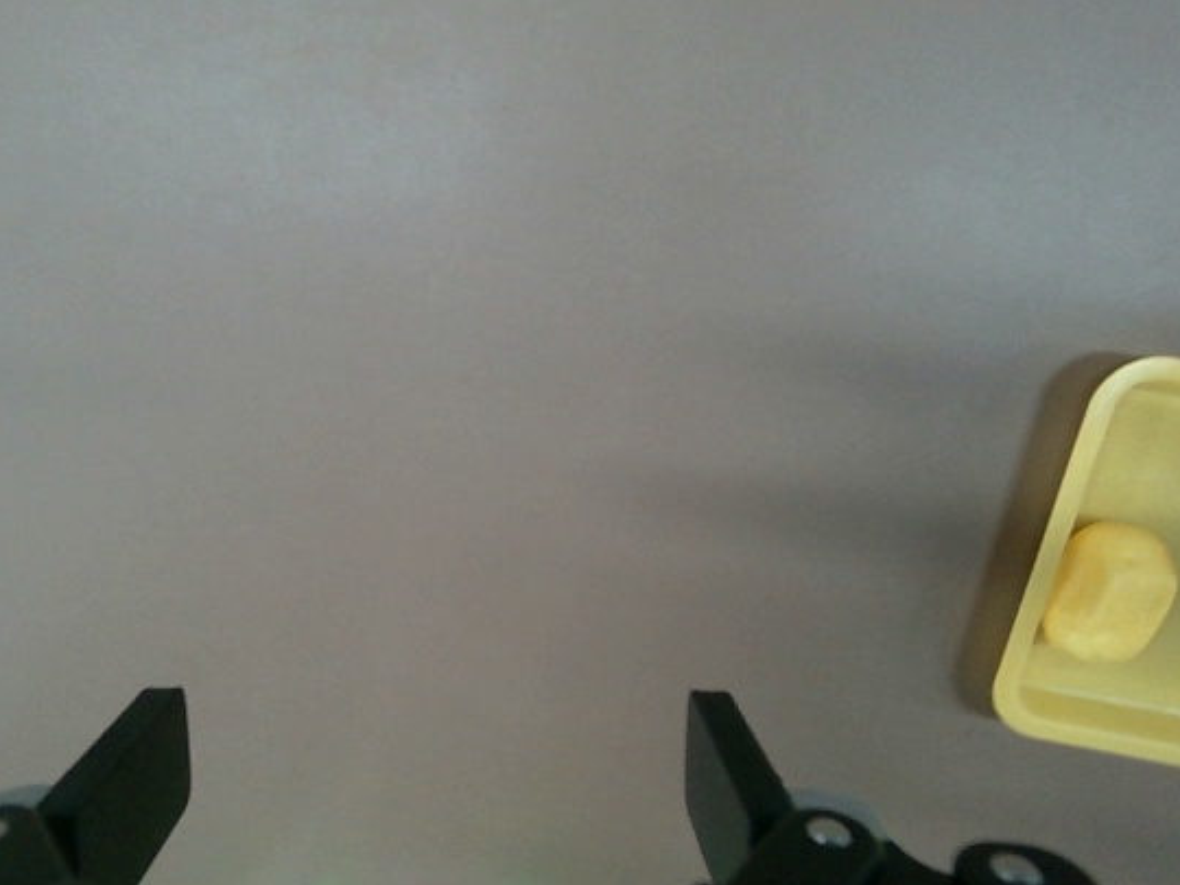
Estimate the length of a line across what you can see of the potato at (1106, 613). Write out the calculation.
Real size ≈ 9.0 cm
Edge pixels: (1090, 662), (1135, 527)
Size in the image = √((1135 − 1090)² + (662 − 527)²) = 142 px
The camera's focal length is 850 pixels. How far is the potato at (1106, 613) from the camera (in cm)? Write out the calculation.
Depth = focal length × real size ÷ size in the image = 850 × 9.0 ÷ 142 = 53.9 cm
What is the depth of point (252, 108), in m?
0.54
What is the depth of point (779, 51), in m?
0.50
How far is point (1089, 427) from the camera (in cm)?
51.9
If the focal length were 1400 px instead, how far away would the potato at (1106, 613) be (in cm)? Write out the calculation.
Depth = focal length × real size ÷ size in the image = 1400 × 9.0 ÷ 142 = 88.7 cm
